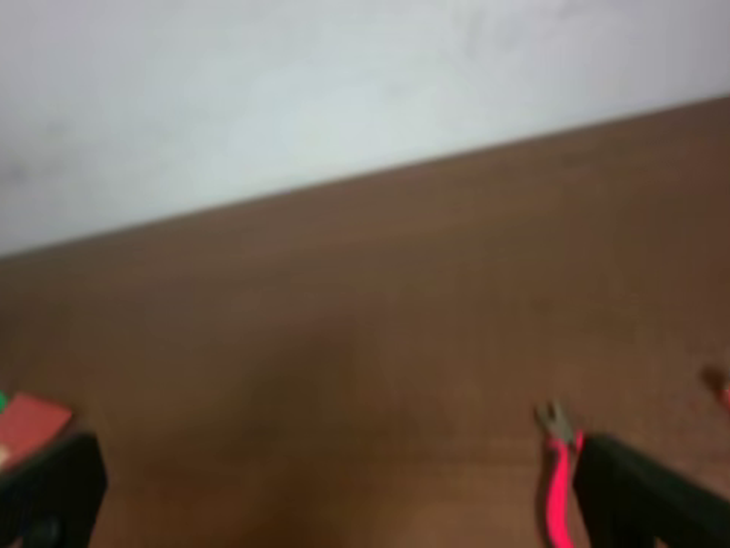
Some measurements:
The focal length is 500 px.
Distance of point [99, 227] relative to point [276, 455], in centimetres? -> That's roughly 57.0 cm.
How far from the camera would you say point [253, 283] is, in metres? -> Roughly 0.550 m from the viewpoint.
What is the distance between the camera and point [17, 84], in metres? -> Close to 0.618 m.
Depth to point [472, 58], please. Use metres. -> Somewhere near 0.559 m.
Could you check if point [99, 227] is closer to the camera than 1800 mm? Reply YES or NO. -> YES
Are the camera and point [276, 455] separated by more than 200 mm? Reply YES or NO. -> YES
